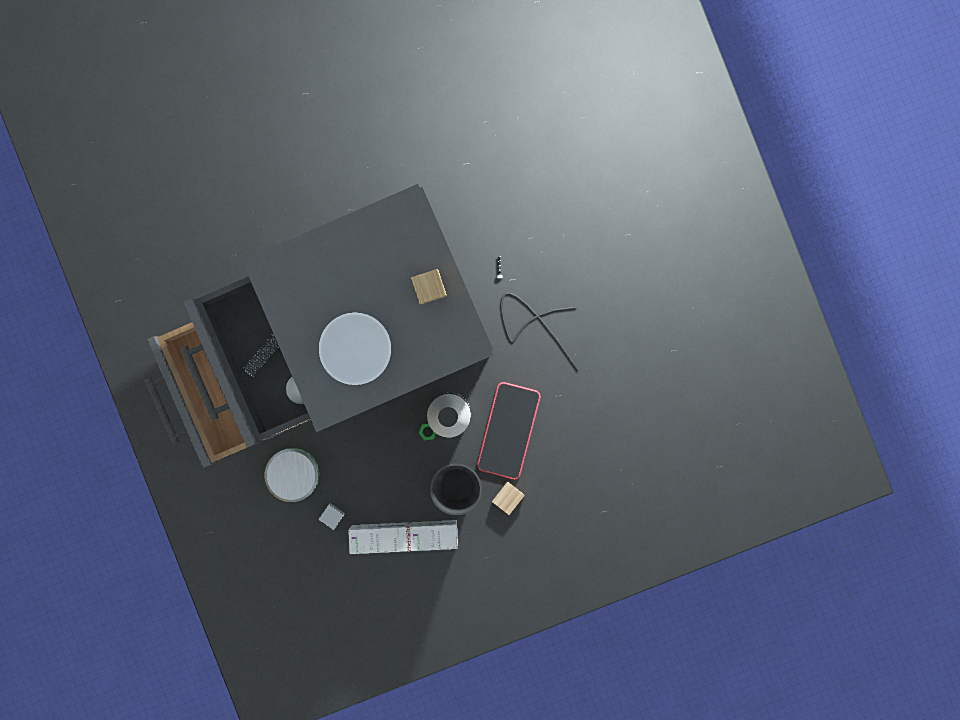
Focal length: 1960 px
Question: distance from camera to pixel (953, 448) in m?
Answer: 4.02 m

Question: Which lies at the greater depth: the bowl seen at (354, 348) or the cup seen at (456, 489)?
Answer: The cup

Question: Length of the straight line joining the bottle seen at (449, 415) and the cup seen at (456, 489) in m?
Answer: 0.24 m

